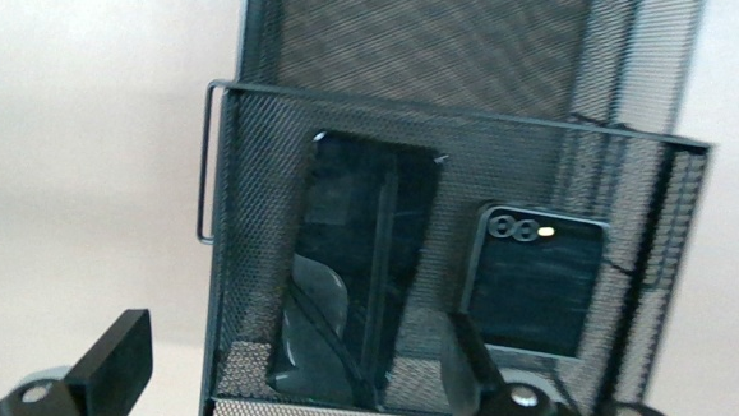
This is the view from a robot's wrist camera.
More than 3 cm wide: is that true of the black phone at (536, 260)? Yep
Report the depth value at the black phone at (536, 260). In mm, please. 265
